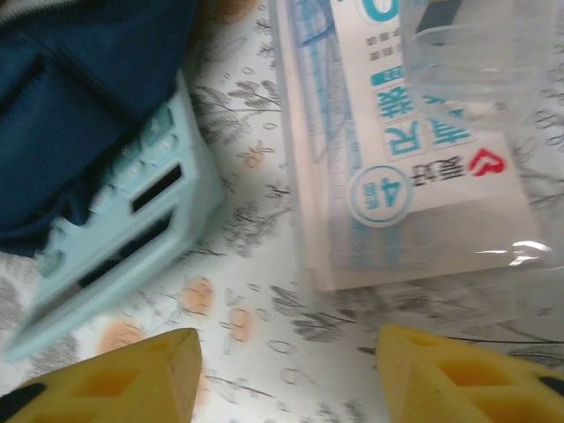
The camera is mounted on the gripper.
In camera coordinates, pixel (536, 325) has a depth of 0.10 metres.
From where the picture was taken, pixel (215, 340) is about 0.15 metres away.
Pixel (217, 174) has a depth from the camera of 0.17 metres.
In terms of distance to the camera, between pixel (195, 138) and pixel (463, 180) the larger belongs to pixel (195, 138).
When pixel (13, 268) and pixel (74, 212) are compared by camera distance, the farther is pixel (13, 268).
